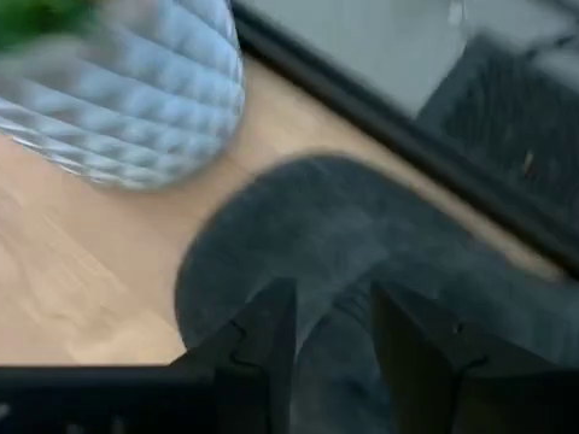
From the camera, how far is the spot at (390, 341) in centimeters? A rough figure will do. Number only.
9
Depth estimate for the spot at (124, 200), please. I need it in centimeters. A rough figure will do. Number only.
24
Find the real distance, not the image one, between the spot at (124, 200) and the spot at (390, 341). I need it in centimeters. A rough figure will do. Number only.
20
